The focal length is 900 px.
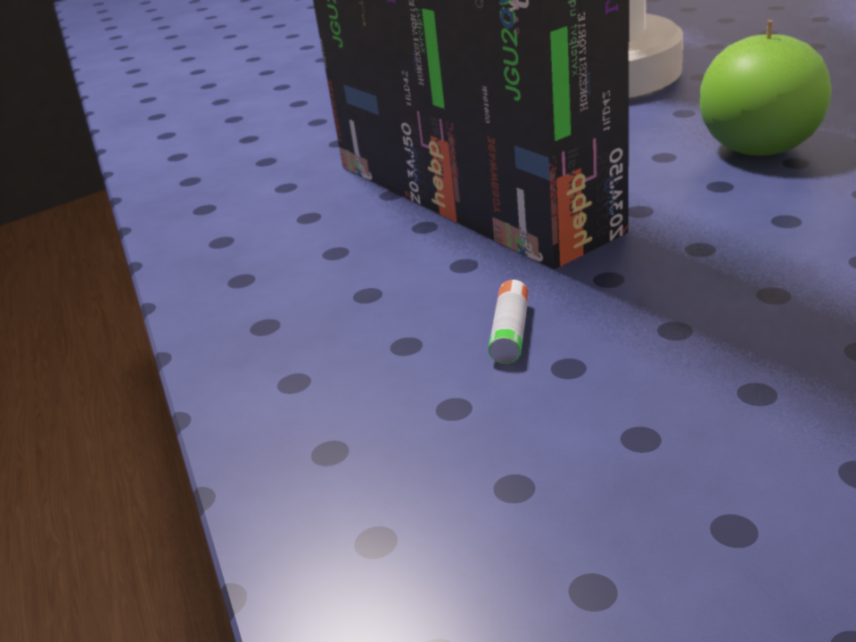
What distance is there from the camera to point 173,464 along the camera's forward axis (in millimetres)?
1842

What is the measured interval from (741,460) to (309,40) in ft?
2.329

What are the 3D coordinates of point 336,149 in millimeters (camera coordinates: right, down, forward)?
(-65, -123, 646)

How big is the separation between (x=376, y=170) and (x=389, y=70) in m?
0.077

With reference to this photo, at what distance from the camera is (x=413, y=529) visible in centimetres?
32.1

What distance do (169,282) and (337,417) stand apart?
17.3 centimetres

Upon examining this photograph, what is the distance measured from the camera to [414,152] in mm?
530

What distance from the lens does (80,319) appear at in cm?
239.8

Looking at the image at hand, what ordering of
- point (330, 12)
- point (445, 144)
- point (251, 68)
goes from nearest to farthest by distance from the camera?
point (445, 144)
point (330, 12)
point (251, 68)

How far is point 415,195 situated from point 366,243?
0.055 metres

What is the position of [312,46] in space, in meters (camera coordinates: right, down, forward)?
(-0.114, -0.271, 0.890)

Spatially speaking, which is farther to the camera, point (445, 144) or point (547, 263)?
point (445, 144)

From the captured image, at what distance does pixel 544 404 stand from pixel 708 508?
0.083 m

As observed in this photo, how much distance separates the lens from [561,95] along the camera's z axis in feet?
1.379

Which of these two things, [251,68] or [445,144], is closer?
[445,144]

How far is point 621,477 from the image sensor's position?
1.085 feet

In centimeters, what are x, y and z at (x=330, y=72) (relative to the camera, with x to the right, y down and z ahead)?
(-6.2, -15.8, 57.4)

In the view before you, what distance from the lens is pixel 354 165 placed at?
0.599 meters

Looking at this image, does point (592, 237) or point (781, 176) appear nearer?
point (592, 237)

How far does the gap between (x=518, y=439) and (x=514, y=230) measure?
155 millimetres

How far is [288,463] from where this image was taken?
35.9 cm

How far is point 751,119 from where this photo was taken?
51.8 cm

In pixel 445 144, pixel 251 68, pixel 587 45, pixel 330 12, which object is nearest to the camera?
pixel 587 45
